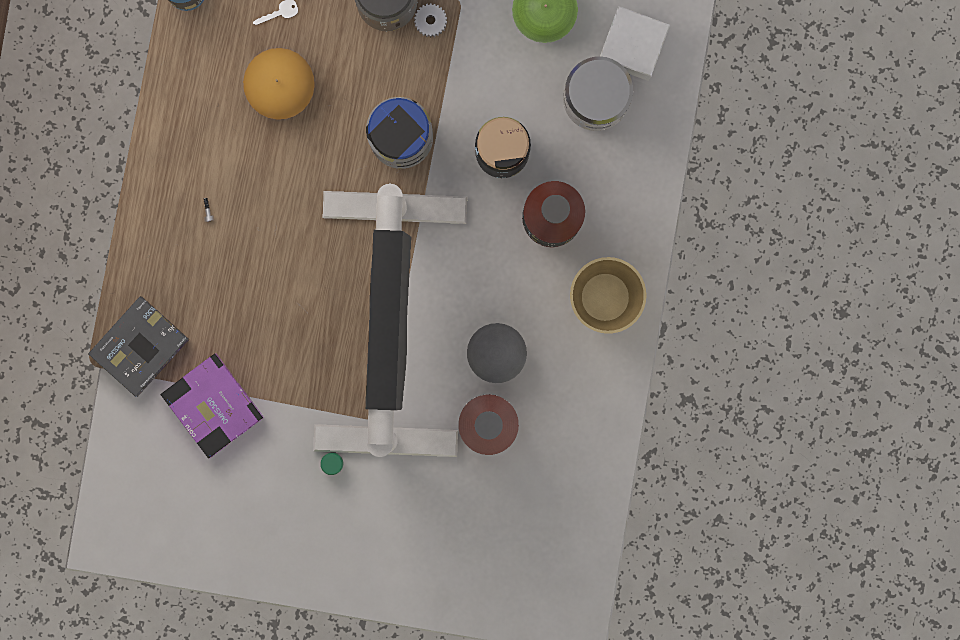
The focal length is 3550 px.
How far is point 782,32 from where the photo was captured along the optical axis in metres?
4.883

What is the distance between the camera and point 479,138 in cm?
382.9

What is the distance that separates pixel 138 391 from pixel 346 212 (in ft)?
0.998

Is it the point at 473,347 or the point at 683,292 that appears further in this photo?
the point at 683,292

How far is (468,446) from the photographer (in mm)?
3839

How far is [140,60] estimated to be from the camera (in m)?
4.882

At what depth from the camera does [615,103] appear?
3857mm

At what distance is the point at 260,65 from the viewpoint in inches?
153.62

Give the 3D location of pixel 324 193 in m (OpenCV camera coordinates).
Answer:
(-0.173, -0.141, 3.954)

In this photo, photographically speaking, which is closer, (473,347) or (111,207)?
(473,347)

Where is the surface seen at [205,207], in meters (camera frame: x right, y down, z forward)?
(-0.306, -0.125, 3.958)

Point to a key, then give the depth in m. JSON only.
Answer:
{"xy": [282, 11], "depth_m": 3.965}

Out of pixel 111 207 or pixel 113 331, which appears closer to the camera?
pixel 113 331

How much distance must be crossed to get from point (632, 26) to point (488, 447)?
49.3 centimetres

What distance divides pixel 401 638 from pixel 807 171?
84.9 centimetres

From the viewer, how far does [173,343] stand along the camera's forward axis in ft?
12.905

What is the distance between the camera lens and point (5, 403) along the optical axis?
4.874 meters

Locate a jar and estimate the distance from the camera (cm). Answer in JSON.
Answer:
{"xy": [502, 147], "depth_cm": 382.8}

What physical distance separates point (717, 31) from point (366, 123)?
3.405 feet
